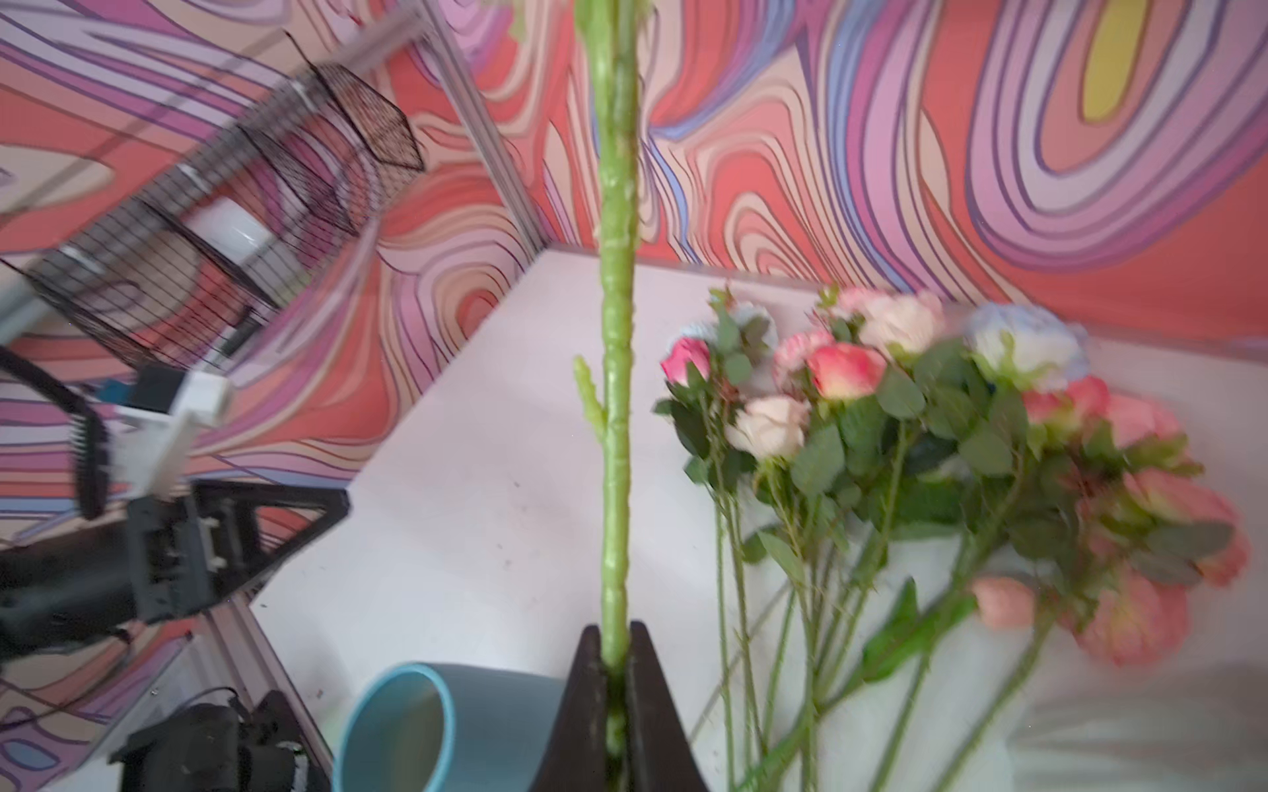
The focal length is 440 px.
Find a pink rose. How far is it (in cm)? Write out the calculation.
Location: (847, 369)
Opposite edges: (839, 343), (858, 397)
Apparent size = √((858 - 839)² + (397 - 343)²) = 57 px
Real size ≈ 5.3 cm
Distance = focal length × real size / apparent size = 440 × 5.3 / 57 = 40.9 cm
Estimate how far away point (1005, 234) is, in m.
0.460
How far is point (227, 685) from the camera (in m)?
0.547
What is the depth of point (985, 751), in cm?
30.8
